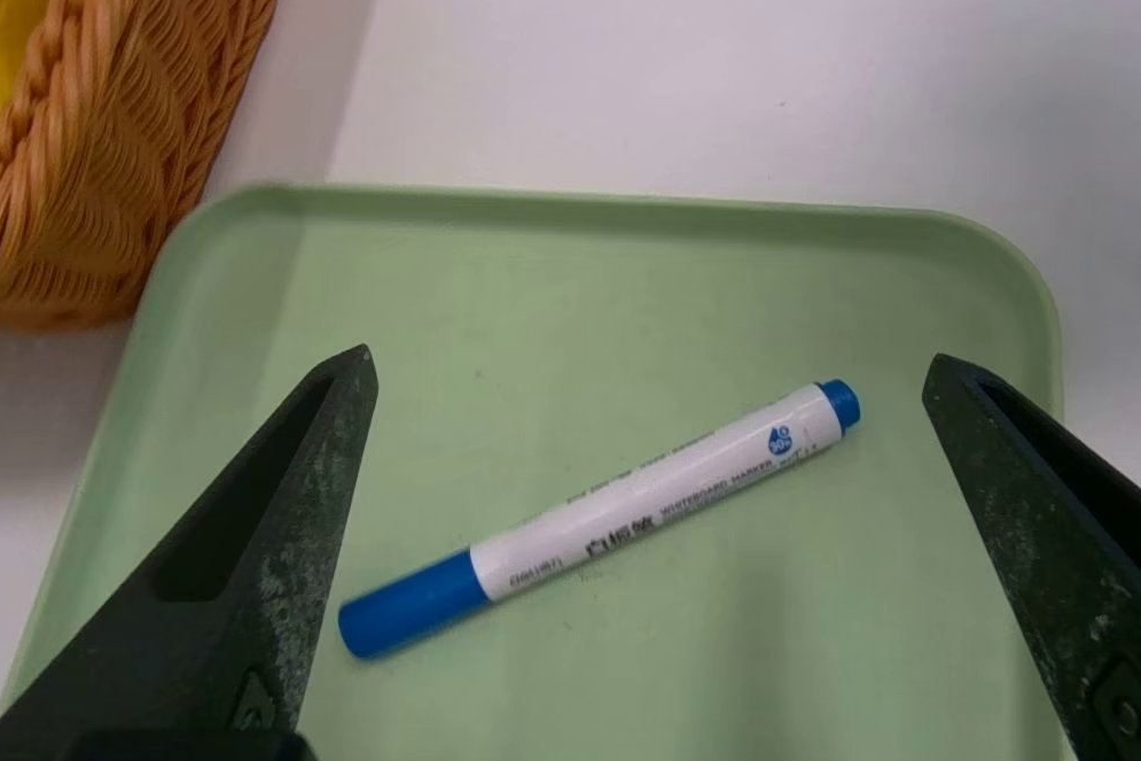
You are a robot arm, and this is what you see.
Query: I want to know how far the marker is from the camera. Measure in centimeters. No need to be exact.
Result: 19 cm
Query: How long is the marker from one end to the other? Measure in centimeters. No need to be exact.
Result: 14 cm
Query: Would the marker go between two walls 3.7 cm apart? (yes/no)
Result: Yes
